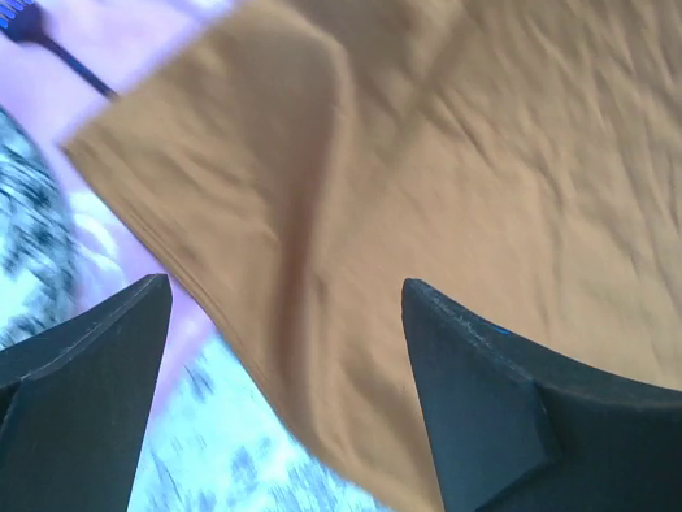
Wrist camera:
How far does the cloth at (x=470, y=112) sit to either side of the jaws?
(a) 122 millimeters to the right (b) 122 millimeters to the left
(a) 122 millimeters to the right
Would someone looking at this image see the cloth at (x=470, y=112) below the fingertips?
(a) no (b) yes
(a) no
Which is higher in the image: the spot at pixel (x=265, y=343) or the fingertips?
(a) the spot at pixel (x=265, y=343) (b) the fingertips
(b) the fingertips
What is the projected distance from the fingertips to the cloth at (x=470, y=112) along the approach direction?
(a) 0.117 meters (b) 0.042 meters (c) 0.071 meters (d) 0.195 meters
(d) 0.195 meters
